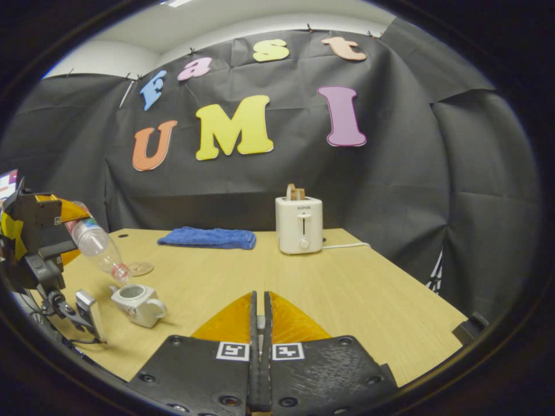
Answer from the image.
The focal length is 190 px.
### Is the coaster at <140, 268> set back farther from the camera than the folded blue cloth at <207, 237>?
No.

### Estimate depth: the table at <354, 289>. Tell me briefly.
That's 11.7 in.

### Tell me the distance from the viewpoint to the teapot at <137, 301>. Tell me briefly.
6.2 in or so.

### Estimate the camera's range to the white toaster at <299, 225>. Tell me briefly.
Depth: 19.3 in.

